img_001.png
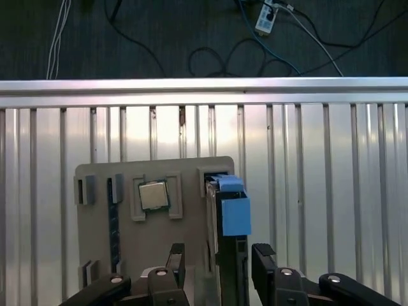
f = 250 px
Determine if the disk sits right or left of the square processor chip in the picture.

right

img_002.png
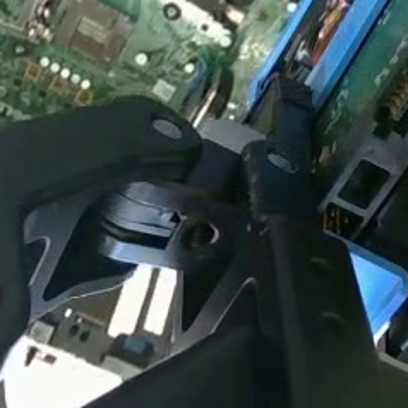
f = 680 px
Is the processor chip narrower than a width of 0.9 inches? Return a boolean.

false

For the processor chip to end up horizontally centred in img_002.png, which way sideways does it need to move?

right

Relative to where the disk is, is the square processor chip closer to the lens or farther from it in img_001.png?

farther

